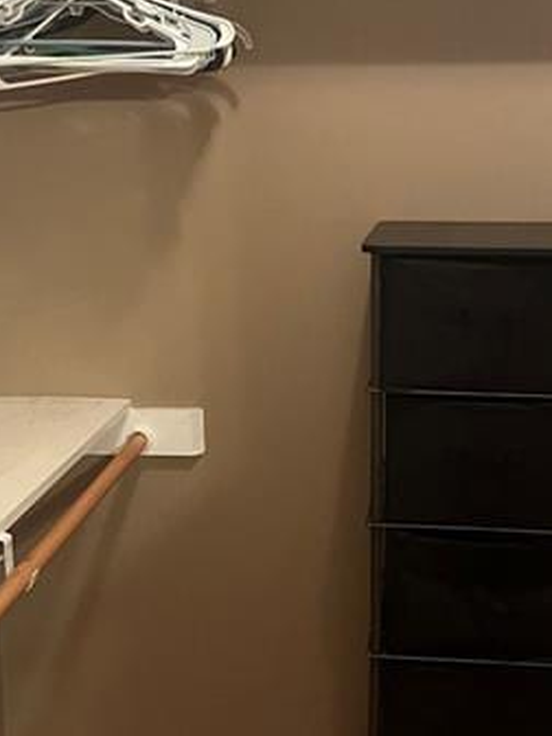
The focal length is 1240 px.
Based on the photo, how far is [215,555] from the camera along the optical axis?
245 centimetres

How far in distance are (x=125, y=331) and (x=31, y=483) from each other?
1.79ft

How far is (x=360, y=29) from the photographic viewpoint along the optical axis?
219 cm

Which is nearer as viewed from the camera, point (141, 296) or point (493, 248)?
point (493, 248)

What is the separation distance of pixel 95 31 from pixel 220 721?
1356 mm

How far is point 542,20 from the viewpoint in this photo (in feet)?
7.05

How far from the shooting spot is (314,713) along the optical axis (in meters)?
2.49

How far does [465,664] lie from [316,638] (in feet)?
1.54

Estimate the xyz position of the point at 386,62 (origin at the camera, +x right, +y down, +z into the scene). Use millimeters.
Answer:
(199, -550, 2200)

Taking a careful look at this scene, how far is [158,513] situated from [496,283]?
89 centimetres

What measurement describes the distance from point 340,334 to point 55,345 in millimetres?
547

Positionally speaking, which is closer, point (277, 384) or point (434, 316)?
point (434, 316)

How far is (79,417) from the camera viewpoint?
2.26 meters

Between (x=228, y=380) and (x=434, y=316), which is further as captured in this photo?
(x=228, y=380)

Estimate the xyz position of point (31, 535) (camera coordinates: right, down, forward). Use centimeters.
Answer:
(-45, 31, 234)

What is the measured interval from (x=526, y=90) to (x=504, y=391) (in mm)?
597

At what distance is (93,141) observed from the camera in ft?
7.56

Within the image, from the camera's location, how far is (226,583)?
2452mm

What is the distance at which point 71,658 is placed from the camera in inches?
99.3

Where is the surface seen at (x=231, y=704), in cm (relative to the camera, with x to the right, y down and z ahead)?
(-9, 67, 251)

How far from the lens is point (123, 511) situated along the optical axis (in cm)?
245
